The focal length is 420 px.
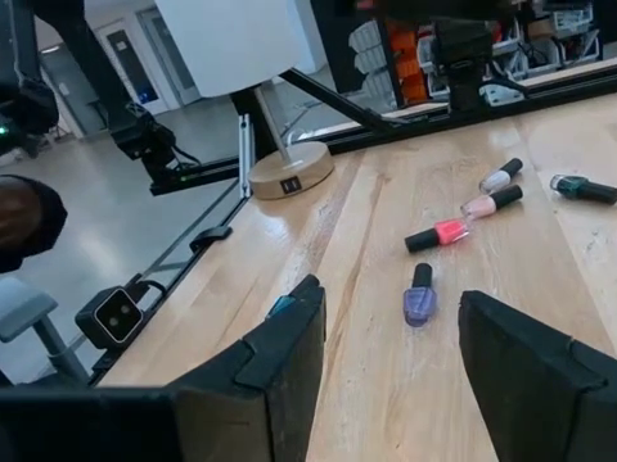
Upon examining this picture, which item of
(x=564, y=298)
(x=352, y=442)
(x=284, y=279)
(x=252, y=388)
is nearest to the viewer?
(x=252, y=388)

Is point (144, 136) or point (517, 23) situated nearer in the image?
point (144, 136)

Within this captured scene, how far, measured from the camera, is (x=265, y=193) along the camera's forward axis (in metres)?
0.65

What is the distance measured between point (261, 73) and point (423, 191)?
262 mm

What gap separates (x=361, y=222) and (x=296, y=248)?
0.08 metres

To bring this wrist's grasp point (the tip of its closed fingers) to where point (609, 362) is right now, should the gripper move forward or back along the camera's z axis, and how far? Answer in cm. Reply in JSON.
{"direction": "back", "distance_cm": 4.7}

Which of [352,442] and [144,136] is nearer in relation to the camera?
[352,442]

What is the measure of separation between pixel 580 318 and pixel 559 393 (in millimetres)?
254

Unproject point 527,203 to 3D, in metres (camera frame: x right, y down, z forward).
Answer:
(0.223, -0.028, 0.401)

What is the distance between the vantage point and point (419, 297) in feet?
1.05

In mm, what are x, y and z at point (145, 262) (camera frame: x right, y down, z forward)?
(-1045, 205, 2798)

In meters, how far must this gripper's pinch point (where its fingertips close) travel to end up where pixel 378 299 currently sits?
0.26

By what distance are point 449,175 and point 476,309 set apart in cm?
46.2

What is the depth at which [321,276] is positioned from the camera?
422mm

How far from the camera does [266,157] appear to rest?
0.72 m

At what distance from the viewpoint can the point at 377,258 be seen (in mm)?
413

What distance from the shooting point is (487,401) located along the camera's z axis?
83 millimetres

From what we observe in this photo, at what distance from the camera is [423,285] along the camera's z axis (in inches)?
13.15

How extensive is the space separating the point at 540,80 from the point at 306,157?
41.7 cm

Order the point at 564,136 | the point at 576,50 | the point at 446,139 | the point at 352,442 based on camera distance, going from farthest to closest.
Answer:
the point at 576,50
the point at 446,139
the point at 564,136
the point at 352,442

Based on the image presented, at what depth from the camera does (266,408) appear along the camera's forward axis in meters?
0.06

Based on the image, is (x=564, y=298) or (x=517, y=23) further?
(x=517, y=23)

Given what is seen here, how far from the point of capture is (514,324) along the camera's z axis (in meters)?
0.08

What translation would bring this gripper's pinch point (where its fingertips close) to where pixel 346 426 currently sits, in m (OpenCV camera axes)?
(0.003, 0.106, 0.154)

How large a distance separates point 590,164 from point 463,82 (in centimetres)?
26.6

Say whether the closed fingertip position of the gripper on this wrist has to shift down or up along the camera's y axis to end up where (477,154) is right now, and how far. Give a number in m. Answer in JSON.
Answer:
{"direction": "up", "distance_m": 0.122}

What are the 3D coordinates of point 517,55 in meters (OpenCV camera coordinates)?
(1.055, -0.888, 1.998)
